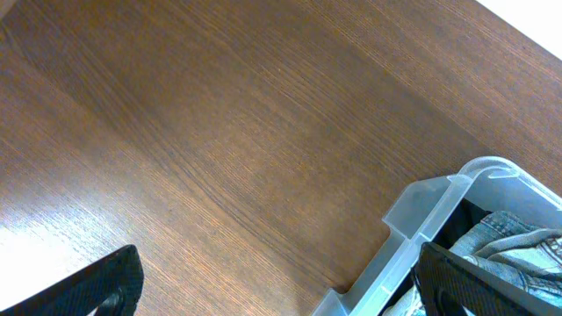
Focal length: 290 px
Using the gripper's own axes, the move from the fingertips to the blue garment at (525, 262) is 273 millimetres to the right, 172 millimetres down and 162 millimetres forward.
